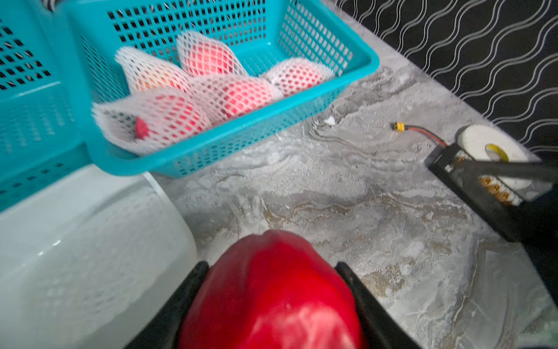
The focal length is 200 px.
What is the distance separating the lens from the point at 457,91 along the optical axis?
1.523 feet

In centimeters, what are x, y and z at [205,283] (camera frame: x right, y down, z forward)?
(-2.8, 4.5, 7.8)

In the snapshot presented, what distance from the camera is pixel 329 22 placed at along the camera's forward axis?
1.005ft

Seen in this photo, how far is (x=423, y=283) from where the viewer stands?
9.78 inches

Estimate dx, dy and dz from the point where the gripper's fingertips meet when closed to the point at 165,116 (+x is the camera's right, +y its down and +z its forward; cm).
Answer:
(-10.0, -9.1, 8.3)

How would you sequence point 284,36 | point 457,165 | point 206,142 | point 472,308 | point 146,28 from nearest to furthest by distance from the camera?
point 206,142
point 472,308
point 146,28
point 457,165
point 284,36

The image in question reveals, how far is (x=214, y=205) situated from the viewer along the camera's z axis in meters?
0.26

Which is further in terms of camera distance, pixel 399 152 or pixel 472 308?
pixel 399 152

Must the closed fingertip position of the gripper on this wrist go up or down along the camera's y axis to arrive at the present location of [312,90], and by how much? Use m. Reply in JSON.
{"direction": "up", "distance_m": 0.130}

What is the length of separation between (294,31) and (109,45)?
0.970 ft

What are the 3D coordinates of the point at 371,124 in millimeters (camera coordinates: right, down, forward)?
(176, -69, 357)

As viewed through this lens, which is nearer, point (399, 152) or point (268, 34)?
point (399, 152)

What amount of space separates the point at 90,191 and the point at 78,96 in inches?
3.73

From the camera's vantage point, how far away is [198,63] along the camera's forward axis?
27.0 cm

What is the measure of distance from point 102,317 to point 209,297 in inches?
8.59

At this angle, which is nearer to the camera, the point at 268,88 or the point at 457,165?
the point at 268,88

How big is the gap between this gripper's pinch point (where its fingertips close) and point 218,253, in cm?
16.3

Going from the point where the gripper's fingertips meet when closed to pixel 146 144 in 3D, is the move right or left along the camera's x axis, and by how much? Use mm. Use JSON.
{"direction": "left", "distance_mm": 109}

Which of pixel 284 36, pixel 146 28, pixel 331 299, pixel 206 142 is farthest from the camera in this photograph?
pixel 284 36

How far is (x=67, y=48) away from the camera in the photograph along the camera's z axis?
202mm

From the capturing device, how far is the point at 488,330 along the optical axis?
23.5 centimetres

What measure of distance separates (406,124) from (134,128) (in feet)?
1.38

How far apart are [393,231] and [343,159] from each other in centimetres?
11.7

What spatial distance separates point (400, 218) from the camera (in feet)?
0.93

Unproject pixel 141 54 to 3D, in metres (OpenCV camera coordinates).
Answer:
(-0.164, -0.127, 0.240)

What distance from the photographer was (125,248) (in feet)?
0.73

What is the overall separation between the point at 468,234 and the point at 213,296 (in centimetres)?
37.7
